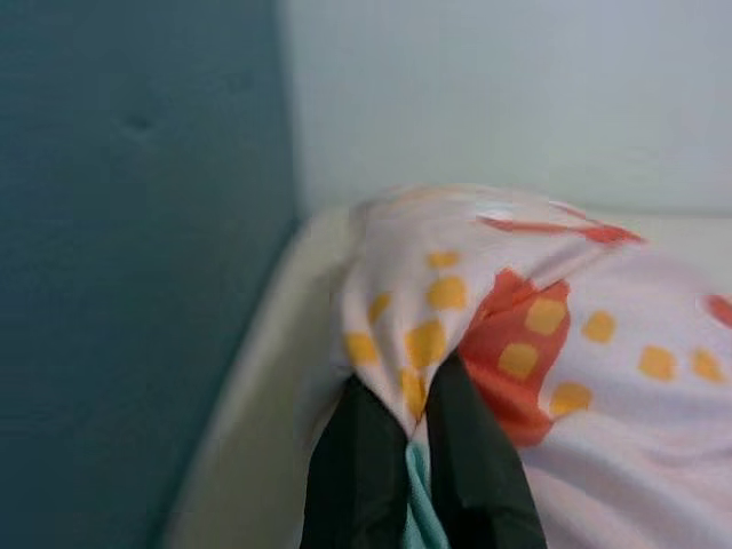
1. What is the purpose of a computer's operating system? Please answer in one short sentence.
An operating system manages the computer's hardware and provides services to its programs.
2. depth from camera for the surface at column 158, row 153
13.0 inches.
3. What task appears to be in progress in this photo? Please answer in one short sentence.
A gripper appears to be grasping a patterned piece of cloth.
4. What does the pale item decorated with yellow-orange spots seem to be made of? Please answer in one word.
Fabric
5. Estimate how far the spot at column 549, row 343 lies from the surface at column 548, row 512 in the physical scene.
1.4 inches.
6. Could you estimate how far the surface at column 548, row 512 is from the camera?
3.6 inches.
7. For this image, determine the depth of the spot at column 549, row 343.
4.3 inches.
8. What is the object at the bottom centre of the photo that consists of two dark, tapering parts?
A pair of gripper fingers.
